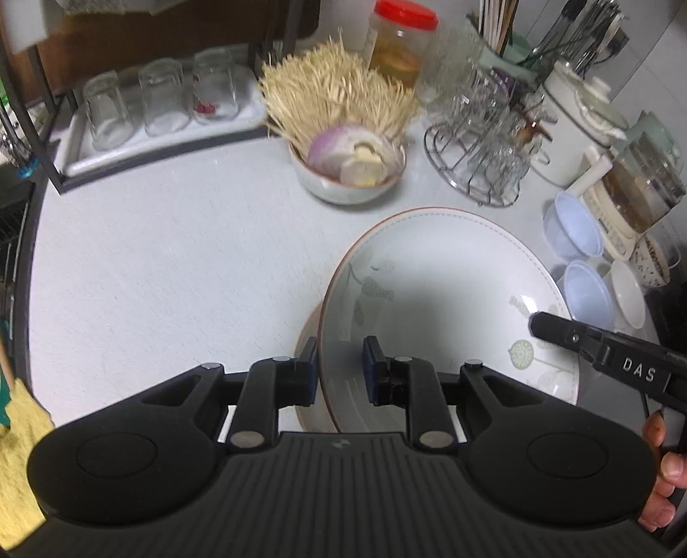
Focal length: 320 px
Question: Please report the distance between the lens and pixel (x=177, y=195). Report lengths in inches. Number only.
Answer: 11.8

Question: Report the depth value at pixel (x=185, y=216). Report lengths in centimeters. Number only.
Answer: 29.3

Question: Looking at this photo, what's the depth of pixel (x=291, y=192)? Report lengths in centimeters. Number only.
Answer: 33.5

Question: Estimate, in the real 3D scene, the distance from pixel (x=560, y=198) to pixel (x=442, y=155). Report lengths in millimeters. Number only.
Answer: 204

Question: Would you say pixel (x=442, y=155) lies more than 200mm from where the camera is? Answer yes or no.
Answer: yes

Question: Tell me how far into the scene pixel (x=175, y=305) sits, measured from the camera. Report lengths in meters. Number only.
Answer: 0.253

